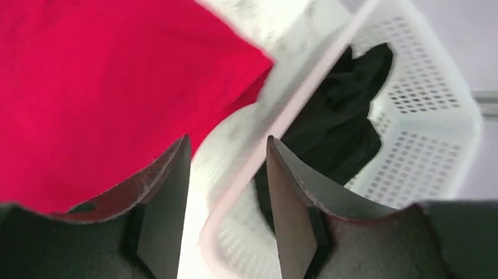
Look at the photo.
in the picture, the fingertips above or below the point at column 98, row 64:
Below
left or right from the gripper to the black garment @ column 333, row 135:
Right
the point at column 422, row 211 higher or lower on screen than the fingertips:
Lower
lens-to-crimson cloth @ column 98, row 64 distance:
32.3 centimetres
